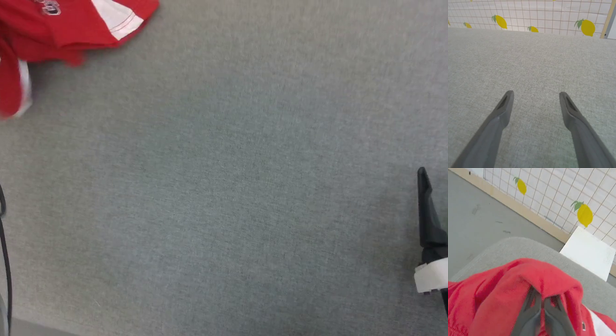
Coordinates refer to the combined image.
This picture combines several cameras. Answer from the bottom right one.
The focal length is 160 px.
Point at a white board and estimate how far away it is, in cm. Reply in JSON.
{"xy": [589, 252], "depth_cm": 68.9}
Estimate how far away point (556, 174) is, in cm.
65.5
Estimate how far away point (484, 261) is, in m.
0.288
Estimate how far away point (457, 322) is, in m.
0.182
